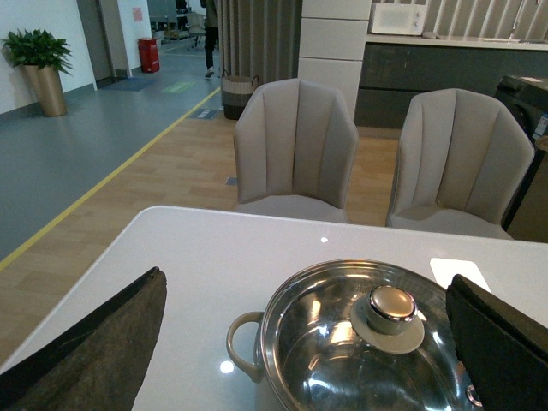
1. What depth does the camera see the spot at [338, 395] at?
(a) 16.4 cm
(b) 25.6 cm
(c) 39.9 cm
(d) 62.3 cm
(c)
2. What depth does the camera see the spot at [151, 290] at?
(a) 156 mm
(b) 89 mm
(b)
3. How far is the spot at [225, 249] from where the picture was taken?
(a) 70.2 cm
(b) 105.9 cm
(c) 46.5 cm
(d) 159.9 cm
(a)
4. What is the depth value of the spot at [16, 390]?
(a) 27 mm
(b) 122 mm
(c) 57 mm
(c)
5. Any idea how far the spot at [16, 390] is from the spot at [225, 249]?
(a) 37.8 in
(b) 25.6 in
(b)
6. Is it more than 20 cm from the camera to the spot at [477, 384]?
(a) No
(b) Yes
(a)
